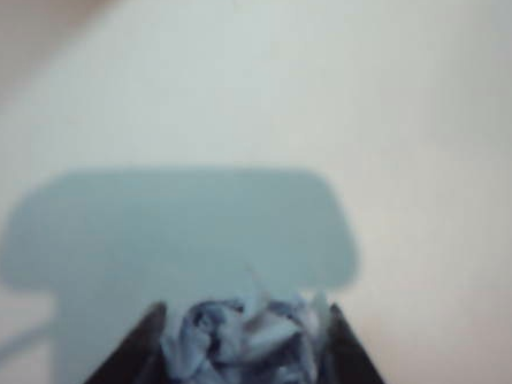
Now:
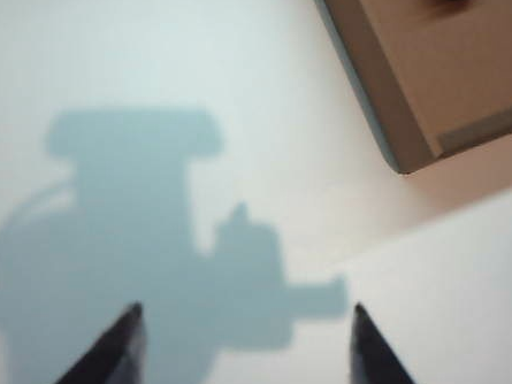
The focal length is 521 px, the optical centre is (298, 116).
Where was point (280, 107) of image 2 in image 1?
out of view
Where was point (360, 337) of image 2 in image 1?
on the gripper
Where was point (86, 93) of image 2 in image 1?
out of view
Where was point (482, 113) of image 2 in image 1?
out of view
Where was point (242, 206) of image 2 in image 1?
out of view
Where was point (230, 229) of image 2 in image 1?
out of view
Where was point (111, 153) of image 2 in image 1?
out of view
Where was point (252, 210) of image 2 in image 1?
out of view
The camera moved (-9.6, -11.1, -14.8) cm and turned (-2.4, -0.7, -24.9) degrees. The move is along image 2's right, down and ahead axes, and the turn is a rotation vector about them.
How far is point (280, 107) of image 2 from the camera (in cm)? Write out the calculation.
In image 1: out of view, so can't triangulate
Depth ≈ 29.5 cm
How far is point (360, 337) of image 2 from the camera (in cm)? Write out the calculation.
In image 1: it moves with the camera, so can't triangulate
Depth ≈ 9.0 cm
